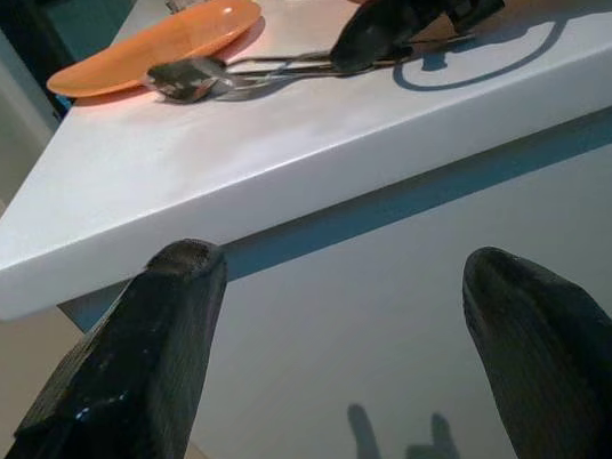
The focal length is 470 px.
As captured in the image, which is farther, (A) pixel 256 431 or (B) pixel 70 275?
(A) pixel 256 431

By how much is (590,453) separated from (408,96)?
8.35 inches

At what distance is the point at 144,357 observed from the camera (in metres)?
0.062

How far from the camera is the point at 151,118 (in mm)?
350

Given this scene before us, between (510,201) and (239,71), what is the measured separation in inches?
9.02

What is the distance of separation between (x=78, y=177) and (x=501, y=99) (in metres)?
0.264

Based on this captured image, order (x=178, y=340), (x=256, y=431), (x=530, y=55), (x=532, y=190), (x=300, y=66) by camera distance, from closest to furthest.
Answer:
(x=178, y=340) < (x=530, y=55) < (x=532, y=190) < (x=300, y=66) < (x=256, y=431)

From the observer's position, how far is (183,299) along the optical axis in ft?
0.242

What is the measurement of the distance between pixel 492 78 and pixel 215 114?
0.580 ft

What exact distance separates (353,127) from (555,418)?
0.191 metres

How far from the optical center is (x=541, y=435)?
71mm

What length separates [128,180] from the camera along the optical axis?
28.0cm

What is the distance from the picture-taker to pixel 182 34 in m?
0.529

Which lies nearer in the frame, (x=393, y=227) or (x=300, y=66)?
(x=393, y=227)

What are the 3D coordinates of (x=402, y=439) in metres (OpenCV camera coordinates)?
(0.095, 0.207, 0.458)

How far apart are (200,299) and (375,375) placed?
0.323 meters

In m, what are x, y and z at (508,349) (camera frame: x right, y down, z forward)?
(0.036, 0.021, 0.081)

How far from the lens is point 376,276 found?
0.304 meters

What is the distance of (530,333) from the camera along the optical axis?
7.4 centimetres

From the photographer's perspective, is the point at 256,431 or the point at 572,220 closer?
the point at 572,220

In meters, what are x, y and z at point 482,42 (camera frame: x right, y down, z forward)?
(0.102, -0.108, 0.267)

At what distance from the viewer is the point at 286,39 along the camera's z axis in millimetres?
399

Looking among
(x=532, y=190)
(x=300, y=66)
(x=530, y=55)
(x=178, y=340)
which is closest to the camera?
(x=178, y=340)
